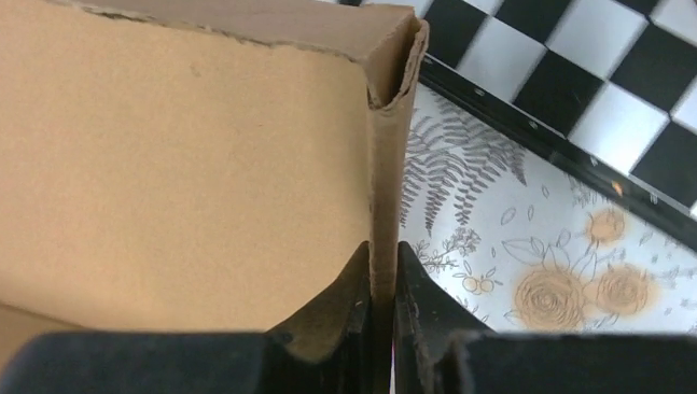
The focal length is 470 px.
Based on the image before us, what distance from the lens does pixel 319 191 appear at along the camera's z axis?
0.167 meters

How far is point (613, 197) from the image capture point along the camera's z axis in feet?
0.774

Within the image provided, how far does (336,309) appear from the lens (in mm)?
88

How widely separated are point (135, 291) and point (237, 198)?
89mm

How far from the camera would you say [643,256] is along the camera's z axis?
251 millimetres

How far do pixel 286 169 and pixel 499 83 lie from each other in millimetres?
147

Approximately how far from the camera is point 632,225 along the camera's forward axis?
252mm

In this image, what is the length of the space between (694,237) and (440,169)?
5.60 inches

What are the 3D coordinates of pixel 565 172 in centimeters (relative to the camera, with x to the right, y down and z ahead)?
(11.9, -1.3, 24.5)

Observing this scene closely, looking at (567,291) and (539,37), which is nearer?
(539,37)

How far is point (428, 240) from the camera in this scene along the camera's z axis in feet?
0.978

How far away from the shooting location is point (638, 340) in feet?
0.103

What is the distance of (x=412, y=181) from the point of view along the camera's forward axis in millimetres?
298

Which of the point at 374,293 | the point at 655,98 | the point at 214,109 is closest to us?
the point at 374,293

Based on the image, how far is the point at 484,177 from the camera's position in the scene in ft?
0.922

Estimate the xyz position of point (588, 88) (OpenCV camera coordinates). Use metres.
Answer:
(0.128, -0.058, 0.236)

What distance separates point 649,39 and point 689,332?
6.42 inches

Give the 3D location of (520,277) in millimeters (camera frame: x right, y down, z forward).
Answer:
(106, 49, 278)

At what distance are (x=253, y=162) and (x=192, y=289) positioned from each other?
0.264 ft

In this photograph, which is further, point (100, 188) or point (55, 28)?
point (100, 188)

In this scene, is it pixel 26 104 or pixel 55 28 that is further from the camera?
pixel 26 104

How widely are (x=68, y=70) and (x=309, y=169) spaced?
0.095 meters

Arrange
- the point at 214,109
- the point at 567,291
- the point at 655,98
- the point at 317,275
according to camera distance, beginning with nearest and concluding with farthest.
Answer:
the point at 214,109 → the point at 317,275 → the point at 655,98 → the point at 567,291
